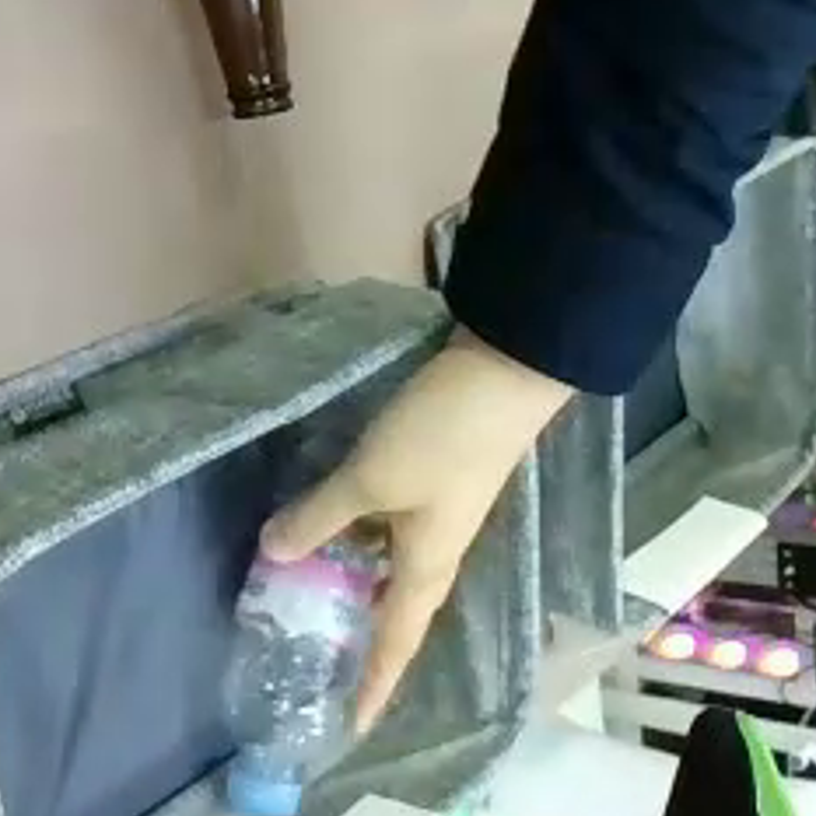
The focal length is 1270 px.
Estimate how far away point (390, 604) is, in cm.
48.9
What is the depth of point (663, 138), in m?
0.368
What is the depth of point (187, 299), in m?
0.524
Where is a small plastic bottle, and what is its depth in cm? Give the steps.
Position in the image: (302, 614)
Endpoints: (232, 659), (356, 685)
Size in the image = √((356 − 232)² + (685 − 659)²) = 127 px
Real size ≈ 5.3 cm
Distance from the camera = focal length × real size ÷ size in the image = 1270 × 5.3 ÷ 127 = 53.0 cm
